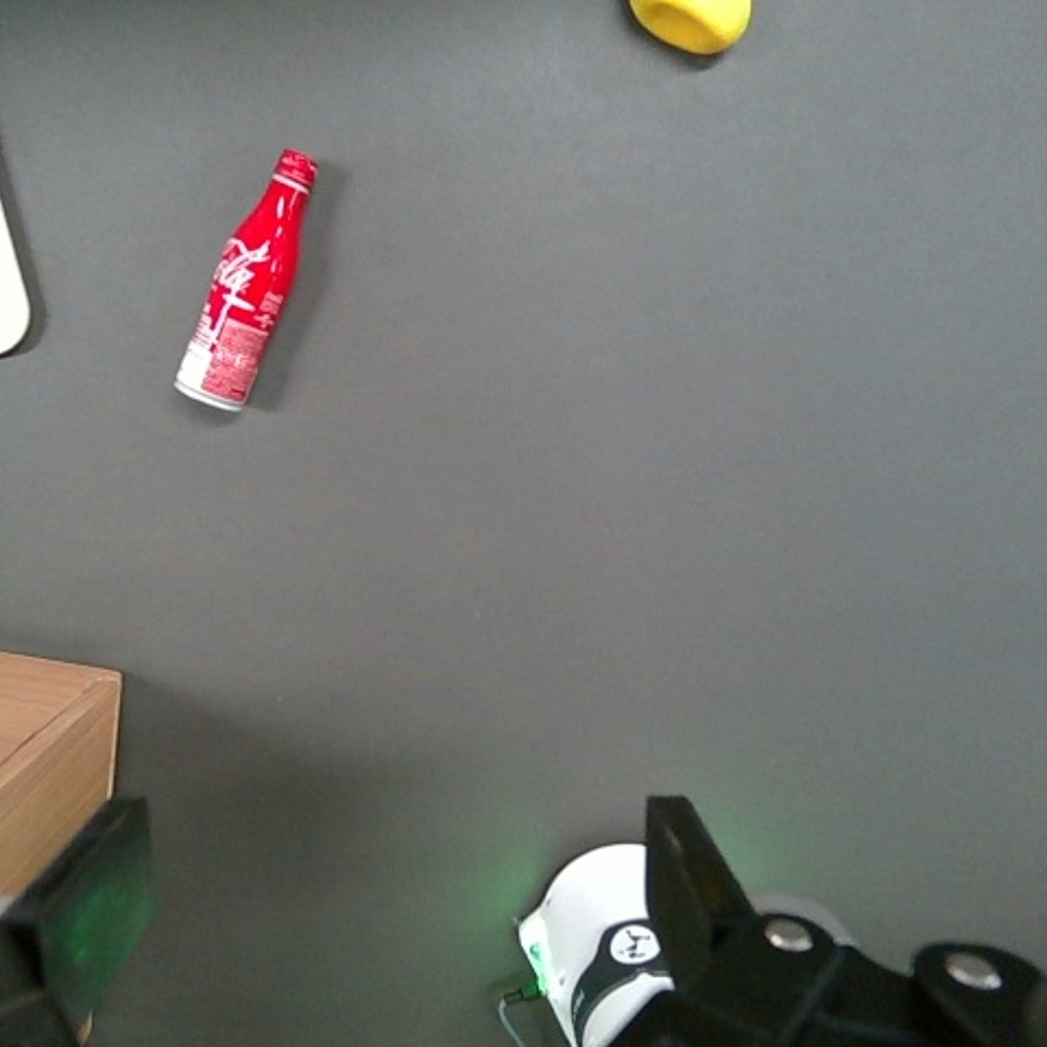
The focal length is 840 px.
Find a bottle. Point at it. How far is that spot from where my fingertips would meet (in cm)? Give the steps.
Where the fingertips would meet: pixel (389, 813), depth ≈ 15.5 cm
Bottle: pixel (254, 273), depth ≈ 59.1 cm
Ahead = object depth - fingertip depth = 59.1 - 15.5 = 43.6 cm
Right of the fingertips ≈ -12.2 cm
Down from the fingertips ≈ -23.0 cm
Distance = sqrt(ahead^2 + right^2 + down^2) = sqrt(43.6^2 + (-12.2)^2 + (-23.0)^2) = 50.8 cm
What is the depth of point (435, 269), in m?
0.636
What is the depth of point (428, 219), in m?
0.628
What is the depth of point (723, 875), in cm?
11.2
